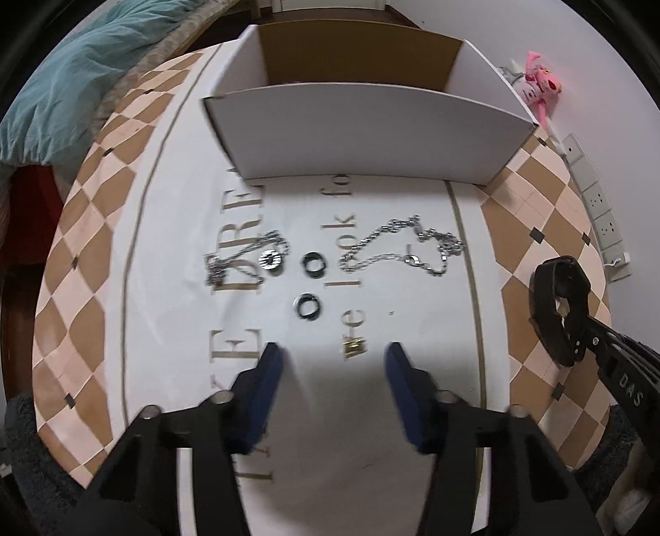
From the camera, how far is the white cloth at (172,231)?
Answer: 145 mm
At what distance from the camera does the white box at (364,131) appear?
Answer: 121 mm
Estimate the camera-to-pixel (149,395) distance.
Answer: 113 mm
